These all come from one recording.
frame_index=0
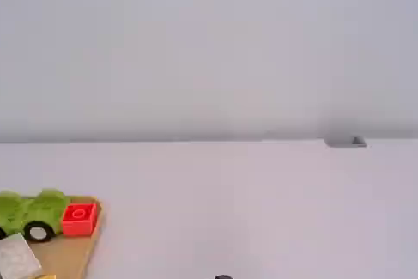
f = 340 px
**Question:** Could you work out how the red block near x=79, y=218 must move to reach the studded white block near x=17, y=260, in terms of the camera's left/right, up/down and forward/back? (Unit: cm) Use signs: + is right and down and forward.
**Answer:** (-4.4, 3.6, -4.1)

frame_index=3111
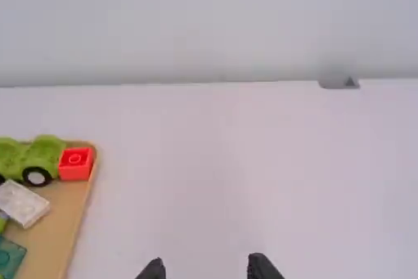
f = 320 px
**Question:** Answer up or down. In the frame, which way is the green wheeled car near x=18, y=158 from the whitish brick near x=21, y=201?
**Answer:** up

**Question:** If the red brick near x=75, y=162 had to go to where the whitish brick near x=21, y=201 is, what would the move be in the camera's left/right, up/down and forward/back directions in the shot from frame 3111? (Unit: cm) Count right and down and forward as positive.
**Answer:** (-4.3, 3.8, -3.2)

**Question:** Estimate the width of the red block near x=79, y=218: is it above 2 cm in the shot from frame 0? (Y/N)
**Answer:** Y

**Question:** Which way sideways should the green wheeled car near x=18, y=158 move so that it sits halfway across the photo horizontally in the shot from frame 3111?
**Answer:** right

